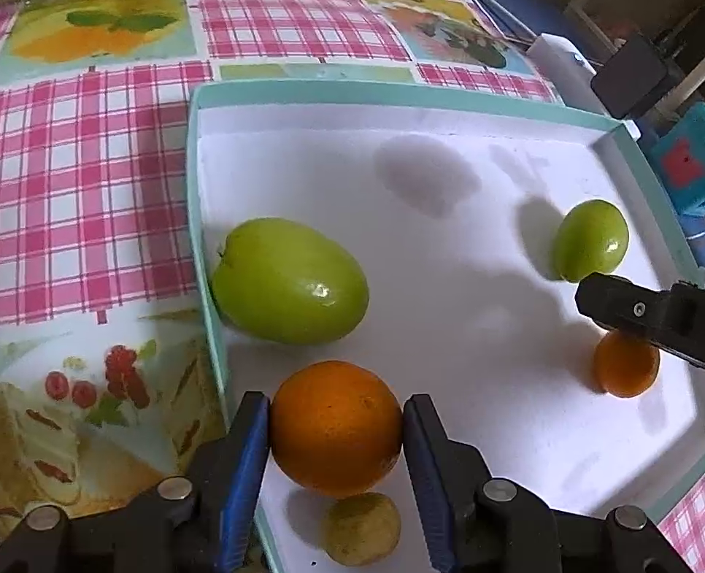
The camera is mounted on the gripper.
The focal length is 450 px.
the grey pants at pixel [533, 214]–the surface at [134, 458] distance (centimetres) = no grey pants in view
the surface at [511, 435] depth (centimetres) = 17.3
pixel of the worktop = [84, 182]
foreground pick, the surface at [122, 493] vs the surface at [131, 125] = surface at [122, 493]
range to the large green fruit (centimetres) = 13.0
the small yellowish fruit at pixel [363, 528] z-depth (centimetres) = 12.2
